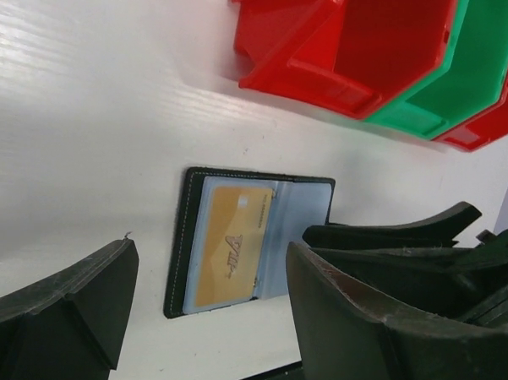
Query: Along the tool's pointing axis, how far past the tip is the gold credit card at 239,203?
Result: approximately 0.081 metres
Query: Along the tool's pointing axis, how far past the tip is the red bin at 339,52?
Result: approximately 0.191 metres
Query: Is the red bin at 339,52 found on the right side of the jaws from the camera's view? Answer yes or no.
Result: yes
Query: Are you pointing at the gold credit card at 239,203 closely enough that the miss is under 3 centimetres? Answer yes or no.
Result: no
